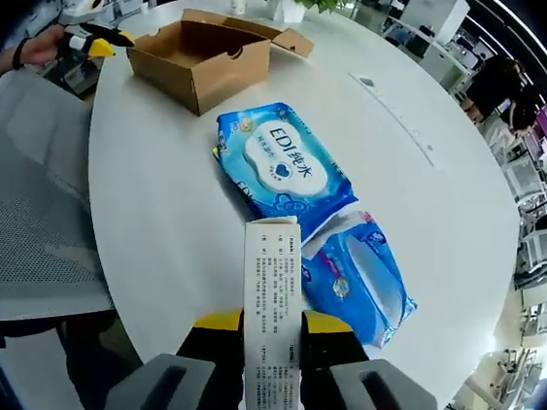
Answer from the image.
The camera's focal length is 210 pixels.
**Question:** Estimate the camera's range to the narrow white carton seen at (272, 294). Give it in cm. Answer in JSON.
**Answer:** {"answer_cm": 8.8}

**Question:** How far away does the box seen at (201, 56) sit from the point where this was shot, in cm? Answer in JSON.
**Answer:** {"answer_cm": 36.2}

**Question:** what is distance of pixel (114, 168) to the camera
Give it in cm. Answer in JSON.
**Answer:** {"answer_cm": 23.5}

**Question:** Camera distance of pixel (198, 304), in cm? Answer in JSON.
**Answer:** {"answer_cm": 18.6}

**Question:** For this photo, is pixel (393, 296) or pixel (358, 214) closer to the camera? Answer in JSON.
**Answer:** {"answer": "pixel (393, 296)"}

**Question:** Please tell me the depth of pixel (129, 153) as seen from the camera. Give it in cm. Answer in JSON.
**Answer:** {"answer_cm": 24.7}

